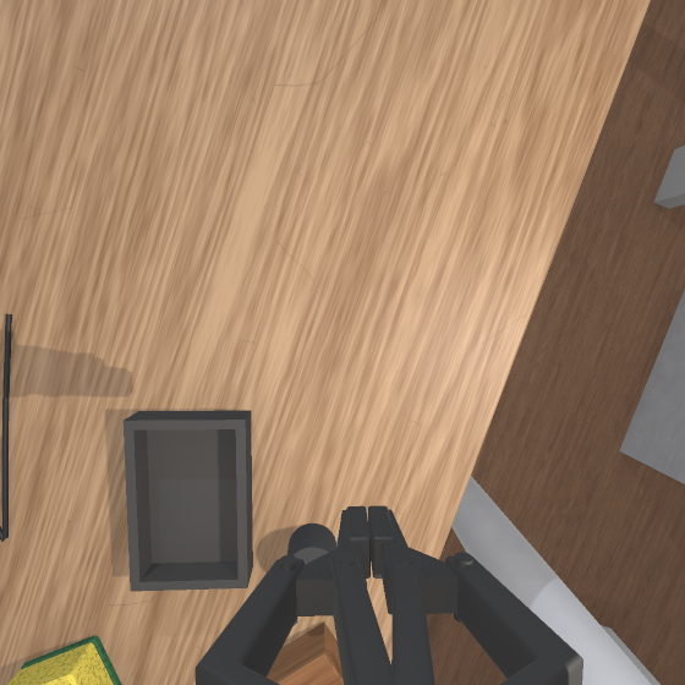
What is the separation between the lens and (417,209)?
302 mm

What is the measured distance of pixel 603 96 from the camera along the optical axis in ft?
0.988

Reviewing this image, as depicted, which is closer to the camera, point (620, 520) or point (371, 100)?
point (371, 100)

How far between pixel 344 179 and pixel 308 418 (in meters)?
0.168

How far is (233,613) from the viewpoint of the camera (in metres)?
0.323

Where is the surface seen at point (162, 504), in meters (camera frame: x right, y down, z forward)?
(-0.128, 0.115, 0.309)

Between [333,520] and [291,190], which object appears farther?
[333,520]

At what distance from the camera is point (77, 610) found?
1.040 ft

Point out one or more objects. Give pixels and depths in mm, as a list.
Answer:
- tray (188, 499): 310 mm

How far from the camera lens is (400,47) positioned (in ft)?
0.955

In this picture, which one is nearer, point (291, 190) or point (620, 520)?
point (291, 190)

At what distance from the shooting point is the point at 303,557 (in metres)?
0.289

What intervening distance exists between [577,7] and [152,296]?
0.348 meters

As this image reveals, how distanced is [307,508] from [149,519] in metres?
0.112

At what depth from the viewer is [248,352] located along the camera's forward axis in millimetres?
305

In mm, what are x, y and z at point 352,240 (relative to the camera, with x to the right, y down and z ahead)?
(7, -71, 302)

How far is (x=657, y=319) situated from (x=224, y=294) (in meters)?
1.437

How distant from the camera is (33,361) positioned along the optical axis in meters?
0.298
